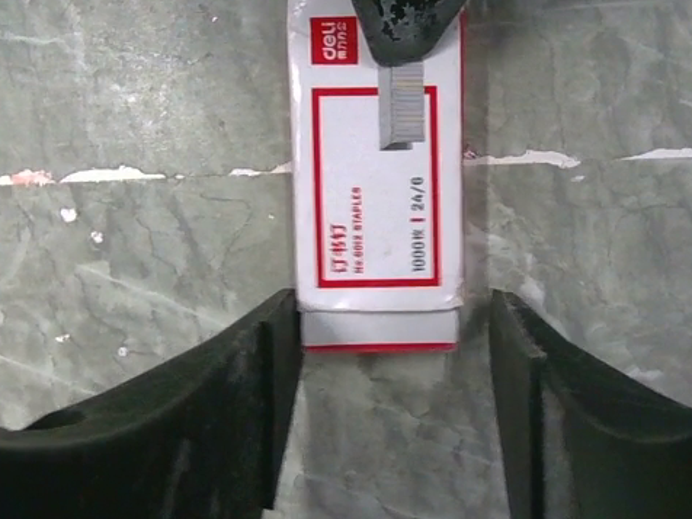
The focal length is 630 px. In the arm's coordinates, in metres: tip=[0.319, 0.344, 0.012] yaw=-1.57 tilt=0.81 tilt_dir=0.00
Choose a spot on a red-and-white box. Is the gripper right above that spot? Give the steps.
Red-and-white box: at (375, 198)
Going straight down, the gripper lands at: (395, 307)
Gap right in the image ~ -0.004 m
Gap up in the image ~ 0.026 m
Image right, in the arm's axes = (cos(yaw), sin(yaw)) = (cos(-1.57), sin(-1.57)) = (0.001, -1.000)
Image up, in the arm's axes = (-sin(yaw), cos(yaw)) = (1.000, 0.001)
Move = gap right * image right + gap up * image up = -0.004 * (0.001, -1.000) + 0.026 * (1.000, 0.001) = (0.026, 0.004) m
Target = tip + move = (0.319, 0.344) + (0.026, 0.004) = (0.345, 0.348) m
Distance to move = sqrt(0.026**2 + 0.004**2) = 0.026 m
Lined up (within 0.02 m)? 0.026 >= 0.02, so no
